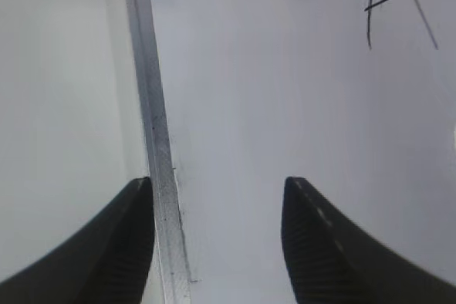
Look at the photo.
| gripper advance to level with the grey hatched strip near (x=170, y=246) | 0.103 m. |
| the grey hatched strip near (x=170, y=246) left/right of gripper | Left. |
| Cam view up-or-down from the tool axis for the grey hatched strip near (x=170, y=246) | Down. |
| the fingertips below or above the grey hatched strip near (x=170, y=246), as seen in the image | Above. |
